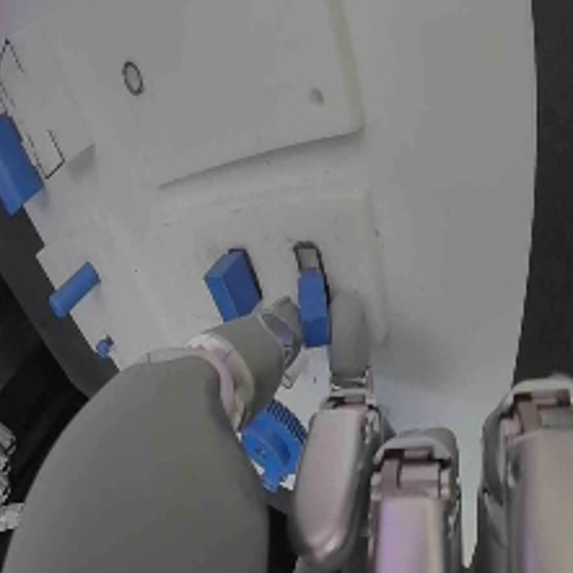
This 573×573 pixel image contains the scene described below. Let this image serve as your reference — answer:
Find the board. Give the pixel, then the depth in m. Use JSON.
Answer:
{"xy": [356, 9], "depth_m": 0.092}

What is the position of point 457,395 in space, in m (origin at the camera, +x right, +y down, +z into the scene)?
(0.072, 0.033, 0.134)

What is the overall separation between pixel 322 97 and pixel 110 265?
0.182 metres

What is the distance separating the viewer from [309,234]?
13.0 cm

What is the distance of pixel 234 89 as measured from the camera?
116mm

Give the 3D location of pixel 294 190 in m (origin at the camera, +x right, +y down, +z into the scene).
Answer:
(0.003, -0.028, 0.130)

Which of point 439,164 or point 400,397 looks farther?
point 400,397

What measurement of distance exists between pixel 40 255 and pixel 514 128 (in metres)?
0.359

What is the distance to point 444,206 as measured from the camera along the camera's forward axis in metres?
0.105

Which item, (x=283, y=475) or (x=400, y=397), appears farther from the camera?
(x=283, y=475)

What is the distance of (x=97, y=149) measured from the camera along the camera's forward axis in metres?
0.186

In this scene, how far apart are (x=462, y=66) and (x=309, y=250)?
2.83 inches

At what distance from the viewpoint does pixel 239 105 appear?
11.8 centimetres

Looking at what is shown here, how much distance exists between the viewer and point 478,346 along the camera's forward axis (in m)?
0.119

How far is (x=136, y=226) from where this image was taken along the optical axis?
0.202 m

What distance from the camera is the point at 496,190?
9.3 cm

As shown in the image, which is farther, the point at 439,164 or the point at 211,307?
the point at 211,307

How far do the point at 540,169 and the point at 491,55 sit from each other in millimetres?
29
